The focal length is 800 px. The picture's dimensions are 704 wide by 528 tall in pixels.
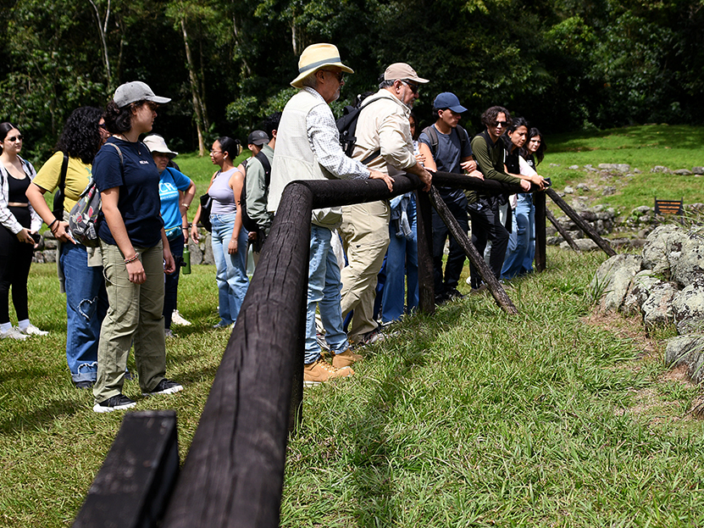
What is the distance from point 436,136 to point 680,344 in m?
3.48

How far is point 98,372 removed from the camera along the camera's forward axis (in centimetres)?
457

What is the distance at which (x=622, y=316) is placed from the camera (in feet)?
15.3

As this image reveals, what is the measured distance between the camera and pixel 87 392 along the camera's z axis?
5.19 metres

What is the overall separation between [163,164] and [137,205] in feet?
8.77

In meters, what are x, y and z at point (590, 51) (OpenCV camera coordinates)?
(9.99, -8.87, 32.22)

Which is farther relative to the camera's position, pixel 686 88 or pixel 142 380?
pixel 686 88

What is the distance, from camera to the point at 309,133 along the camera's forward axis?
4721 millimetres

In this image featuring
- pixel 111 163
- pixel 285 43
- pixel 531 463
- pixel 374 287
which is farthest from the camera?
pixel 285 43

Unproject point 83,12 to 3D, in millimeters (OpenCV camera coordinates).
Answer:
(-10722, -10125, 32332)

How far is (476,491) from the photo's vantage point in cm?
269

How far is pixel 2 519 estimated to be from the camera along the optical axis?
10.6 ft

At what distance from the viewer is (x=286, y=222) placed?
10.1ft

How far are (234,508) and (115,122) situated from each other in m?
3.62

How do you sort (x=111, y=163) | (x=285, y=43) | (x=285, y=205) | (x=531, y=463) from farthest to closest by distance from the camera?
(x=285, y=43), (x=111, y=163), (x=285, y=205), (x=531, y=463)

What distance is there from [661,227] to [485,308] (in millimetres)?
1577

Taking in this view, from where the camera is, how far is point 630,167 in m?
22.5

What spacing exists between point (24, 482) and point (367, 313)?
2.44 meters

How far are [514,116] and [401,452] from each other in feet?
23.3

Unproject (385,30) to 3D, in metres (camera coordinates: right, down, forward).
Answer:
(1.10, -7.75, 26.11)

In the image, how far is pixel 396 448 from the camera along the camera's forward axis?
307cm

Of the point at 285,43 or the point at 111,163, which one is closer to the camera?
the point at 111,163

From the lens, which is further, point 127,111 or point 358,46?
point 358,46
